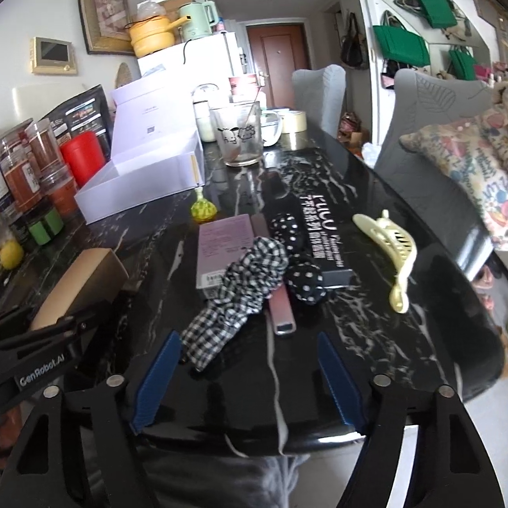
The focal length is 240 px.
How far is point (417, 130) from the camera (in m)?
0.37
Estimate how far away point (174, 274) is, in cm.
21.5
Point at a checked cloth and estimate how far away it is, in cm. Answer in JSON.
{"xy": [238, 289], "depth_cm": 14.7}
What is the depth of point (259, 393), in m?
0.13
